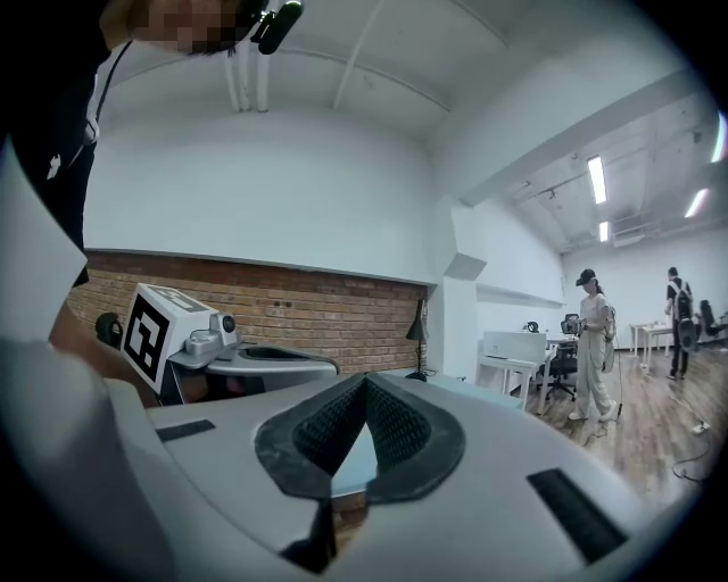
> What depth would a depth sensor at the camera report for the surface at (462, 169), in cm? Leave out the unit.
116.6
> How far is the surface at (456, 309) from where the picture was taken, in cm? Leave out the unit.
127.0
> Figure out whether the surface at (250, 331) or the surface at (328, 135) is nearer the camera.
surface at (250, 331)
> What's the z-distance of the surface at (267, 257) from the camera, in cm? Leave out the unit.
88.0
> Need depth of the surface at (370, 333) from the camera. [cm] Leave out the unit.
119.6
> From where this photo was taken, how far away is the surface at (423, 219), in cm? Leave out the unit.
135.6
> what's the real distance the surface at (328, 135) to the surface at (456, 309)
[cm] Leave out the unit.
179.6
